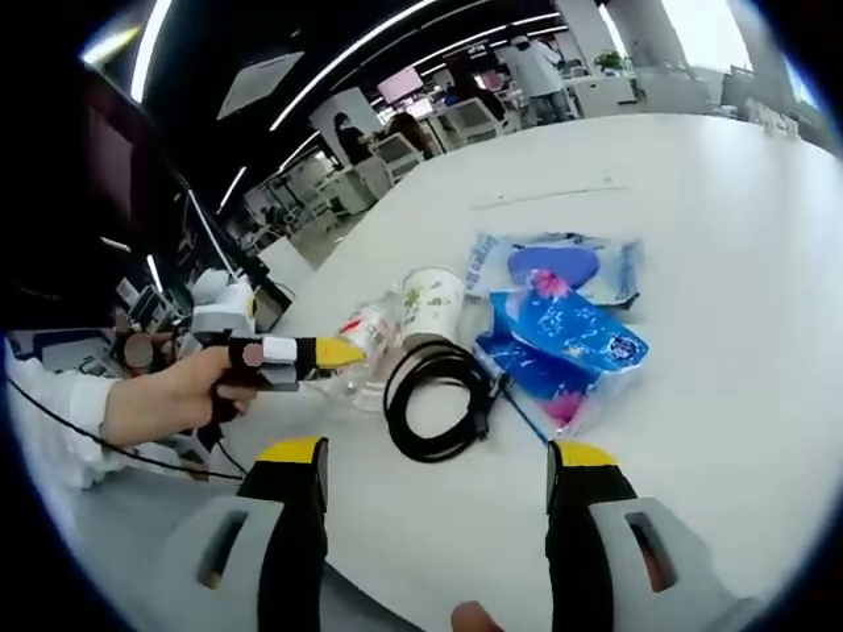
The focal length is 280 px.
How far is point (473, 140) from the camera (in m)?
2.348
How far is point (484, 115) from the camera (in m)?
1.993
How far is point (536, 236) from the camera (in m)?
0.337
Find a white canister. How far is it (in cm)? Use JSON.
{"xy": [431, 290], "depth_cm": 27.5}
